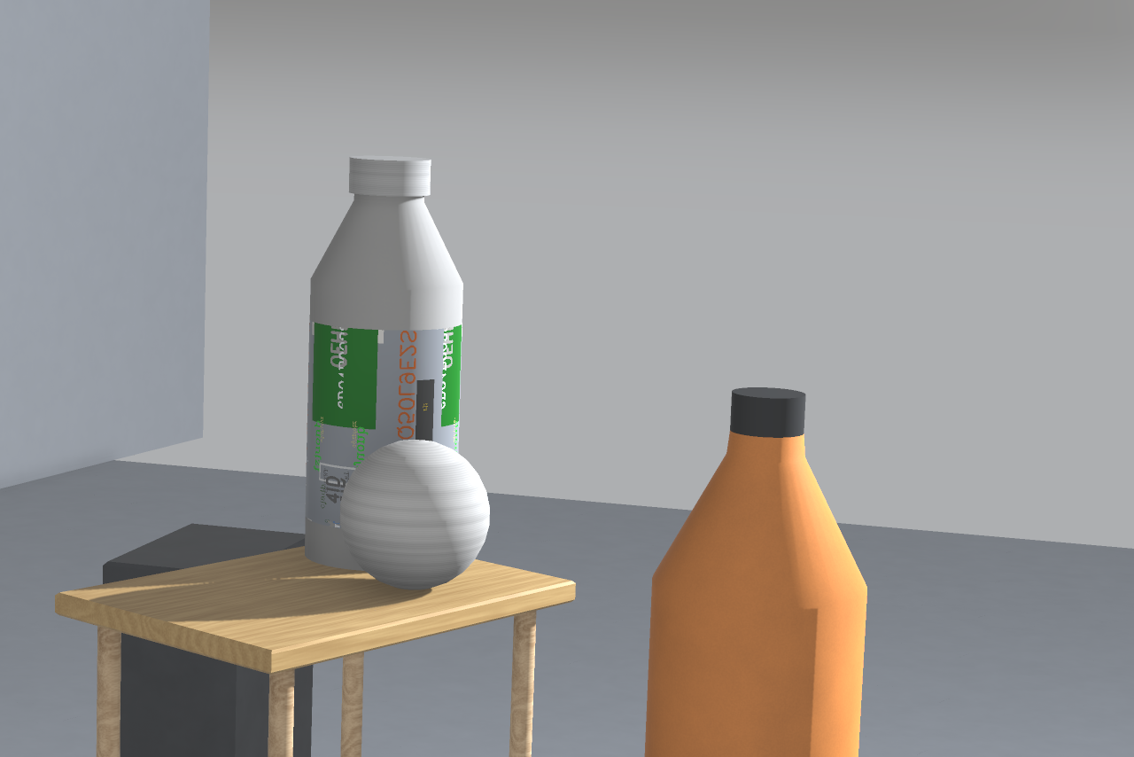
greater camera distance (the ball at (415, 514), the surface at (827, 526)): The surface at (827, 526).
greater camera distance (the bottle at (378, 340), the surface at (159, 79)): The surface at (159, 79).
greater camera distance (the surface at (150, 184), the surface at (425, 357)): The surface at (150, 184).
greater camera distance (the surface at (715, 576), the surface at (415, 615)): The surface at (715, 576).
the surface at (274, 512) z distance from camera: 5488 mm.
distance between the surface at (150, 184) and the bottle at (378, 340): 5330 mm.
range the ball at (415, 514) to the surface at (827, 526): 210 mm.
